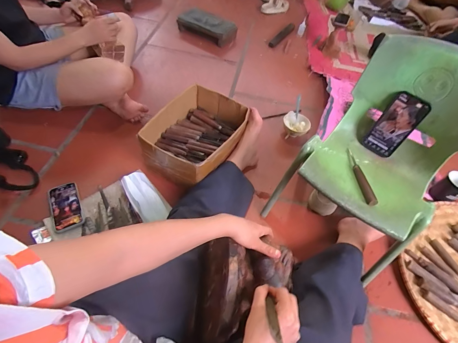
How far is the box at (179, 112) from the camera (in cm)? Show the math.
Opposite edges: (153, 171), (228, 97)
True span across the view ≈ 34.6 cm
Apparent span = √((228 - 153)² + (171 - 97)²) = 105 px
Focal length ≈ 260 px
Depth = focal length × true span / apparent span = 260 × 34.6 / 105 = 85.7 cm
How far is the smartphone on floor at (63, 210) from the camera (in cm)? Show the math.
Opposite edges: (60, 185), (69, 229)
True span across the view ≈ 13.2 cm
Apparent span = √((69 - 60)² + (229 - 185)²) = 45 px
Depth = focal length × true span / apparent span = 260 × 13.2 / 45 = 76.3 cm
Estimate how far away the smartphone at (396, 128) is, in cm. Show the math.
Opposite edges: (417, 96), (374, 153)
True span across the view ≈ 18.2 cm
Apparent span = √((417 - 374)² + (153 - 96)²) = 71 px
Depth = focal length × true span / apparent span = 260 × 18.2 / 71 = 66.6 cm
